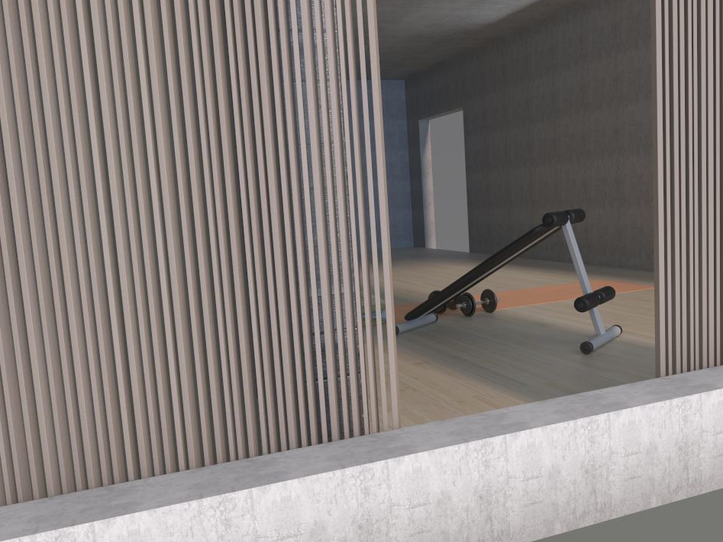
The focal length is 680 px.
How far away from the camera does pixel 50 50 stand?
151 centimetres

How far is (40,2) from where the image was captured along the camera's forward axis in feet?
4.88

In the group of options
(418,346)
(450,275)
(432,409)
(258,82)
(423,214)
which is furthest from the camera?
(423,214)

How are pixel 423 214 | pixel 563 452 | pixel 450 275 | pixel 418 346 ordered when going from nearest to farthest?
1. pixel 563 452
2. pixel 418 346
3. pixel 450 275
4. pixel 423 214

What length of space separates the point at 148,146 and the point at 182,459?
761mm

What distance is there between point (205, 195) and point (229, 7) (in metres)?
0.45

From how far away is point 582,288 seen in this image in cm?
373

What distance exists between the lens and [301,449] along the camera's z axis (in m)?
1.74

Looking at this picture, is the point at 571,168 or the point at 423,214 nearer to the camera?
the point at 571,168

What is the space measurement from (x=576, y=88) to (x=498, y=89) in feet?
5.11

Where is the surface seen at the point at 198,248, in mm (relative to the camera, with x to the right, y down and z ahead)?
(-394, -55, 1642)

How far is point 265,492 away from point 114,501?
33 cm

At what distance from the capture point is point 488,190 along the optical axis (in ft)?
30.0

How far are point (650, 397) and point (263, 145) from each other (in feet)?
4.32

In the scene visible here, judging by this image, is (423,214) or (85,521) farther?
(423,214)

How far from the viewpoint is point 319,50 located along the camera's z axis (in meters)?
1.71

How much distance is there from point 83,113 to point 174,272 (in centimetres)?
42

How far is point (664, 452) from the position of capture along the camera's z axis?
1.95 meters

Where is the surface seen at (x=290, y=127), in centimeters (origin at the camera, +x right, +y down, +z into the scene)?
(-18, -36, 170)

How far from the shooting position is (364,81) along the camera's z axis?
1.76m

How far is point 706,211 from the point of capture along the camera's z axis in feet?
7.33

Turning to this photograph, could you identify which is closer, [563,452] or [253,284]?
[253,284]

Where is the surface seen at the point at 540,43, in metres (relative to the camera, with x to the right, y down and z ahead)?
(2.05, -2.60, 7.79)
